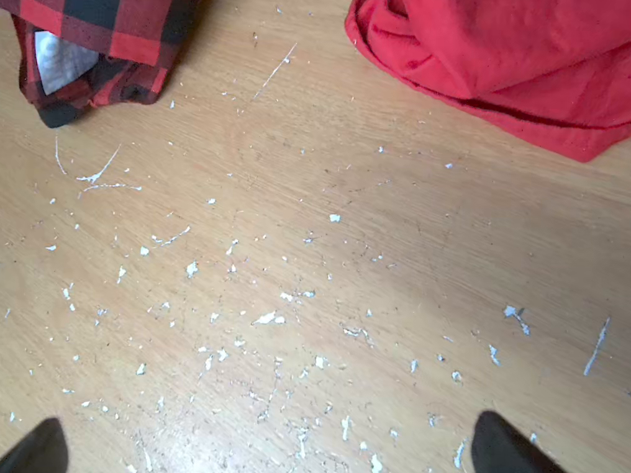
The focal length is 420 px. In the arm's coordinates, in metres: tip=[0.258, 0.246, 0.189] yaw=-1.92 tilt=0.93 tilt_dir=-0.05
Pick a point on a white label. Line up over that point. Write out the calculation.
White label: pixel (59, 59)
Spot straight below the gripper: (364, 405)
Error right in the picture: about -0.224 m
Error up in the picture: about 0.257 m
Picture right, in the arm's axes = (cos(yaw), sin(yaw)) = (cos(-1.92), sin(-1.92)) = (-0.342, -0.940)
Picture up, in the arm's axes = (-sin(yaw), cos(yaw)) = (0.940, -0.342)
Move = error right * picture right + error up * picture up = -0.224 * (-0.342, -0.940) + 0.257 * (0.940, -0.342) = (0.318, 0.123) m
Target = tip + move = (0.258, 0.246) + (0.318, 0.123) = (0.576, 0.369) m
Distance to move = sqrt(0.318^2 + 0.123^2) = 0.341 m
Already lined up (within 0.02 m)? 0.341 >= 0.02, so no
